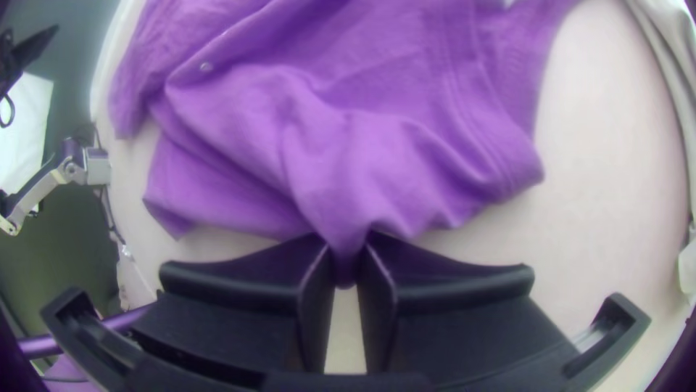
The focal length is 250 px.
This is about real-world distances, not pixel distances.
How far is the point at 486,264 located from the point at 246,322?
0.118 metres

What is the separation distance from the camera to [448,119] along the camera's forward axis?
10.5cm

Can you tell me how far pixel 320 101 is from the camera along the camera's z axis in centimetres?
13.0

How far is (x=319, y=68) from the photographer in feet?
0.434

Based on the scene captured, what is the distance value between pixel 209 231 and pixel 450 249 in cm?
18.3

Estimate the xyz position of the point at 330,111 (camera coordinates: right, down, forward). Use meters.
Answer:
(-0.010, -0.029, 0.128)

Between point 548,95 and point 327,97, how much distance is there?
0.120m

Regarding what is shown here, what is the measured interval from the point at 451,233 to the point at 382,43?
103mm

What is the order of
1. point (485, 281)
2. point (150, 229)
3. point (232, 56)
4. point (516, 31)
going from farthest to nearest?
point (150, 229), point (232, 56), point (516, 31), point (485, 281)

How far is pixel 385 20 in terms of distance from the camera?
0.117m

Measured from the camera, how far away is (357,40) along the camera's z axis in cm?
12.3

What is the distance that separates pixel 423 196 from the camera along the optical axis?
0.095 m

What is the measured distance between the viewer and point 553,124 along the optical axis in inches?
3.67

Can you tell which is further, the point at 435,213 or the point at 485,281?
the point at 435,213

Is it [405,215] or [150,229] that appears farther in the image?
[150,229]

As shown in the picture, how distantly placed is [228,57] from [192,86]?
1.41 inches

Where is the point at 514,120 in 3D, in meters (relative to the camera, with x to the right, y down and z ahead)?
(0.077, -0.021, 0.096)

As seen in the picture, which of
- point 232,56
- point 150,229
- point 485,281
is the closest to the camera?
point 485,281

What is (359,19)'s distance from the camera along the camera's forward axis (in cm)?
12.2

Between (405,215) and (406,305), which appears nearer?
(406,305)

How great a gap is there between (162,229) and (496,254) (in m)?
0.319

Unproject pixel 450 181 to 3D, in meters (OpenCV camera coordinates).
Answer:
(0.044, 0.007, 0.101)

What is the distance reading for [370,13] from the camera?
0.120 meters
